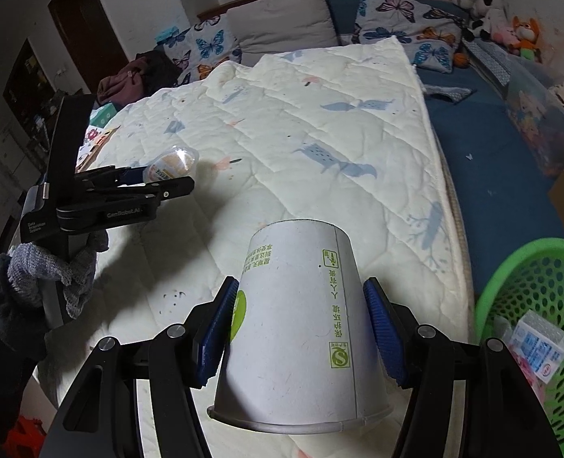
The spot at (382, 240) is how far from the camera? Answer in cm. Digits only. 17.9
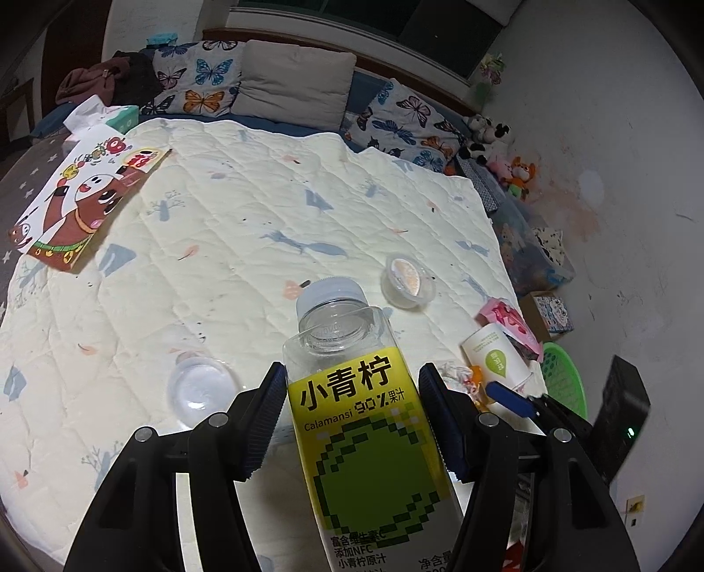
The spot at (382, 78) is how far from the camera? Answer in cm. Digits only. 119.7
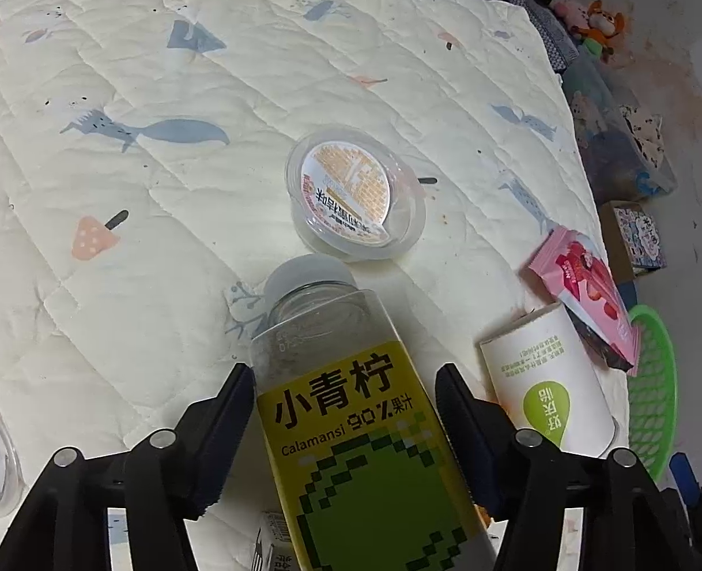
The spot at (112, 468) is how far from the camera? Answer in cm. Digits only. 6.5
